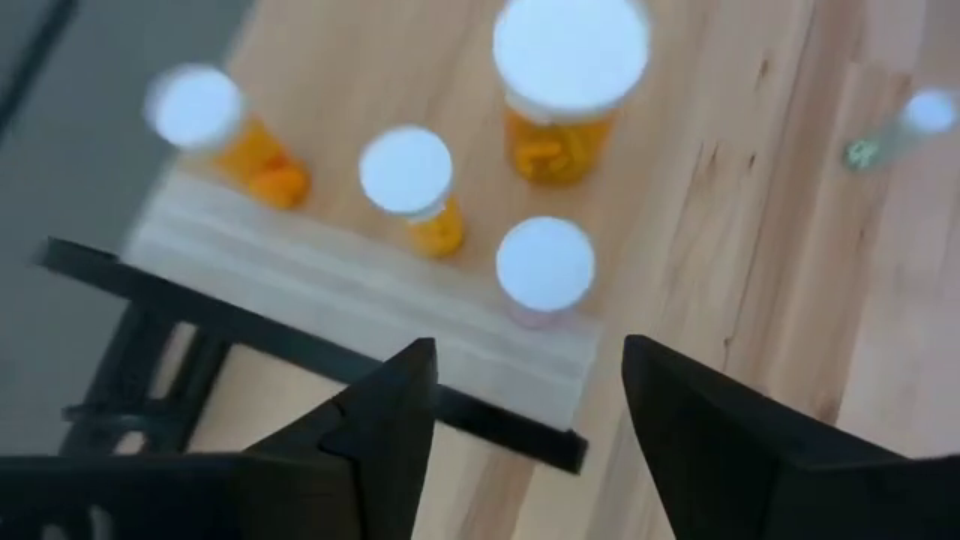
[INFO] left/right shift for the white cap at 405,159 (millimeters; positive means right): -34
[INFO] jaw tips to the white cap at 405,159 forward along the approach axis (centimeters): 4.9
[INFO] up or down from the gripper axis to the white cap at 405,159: up
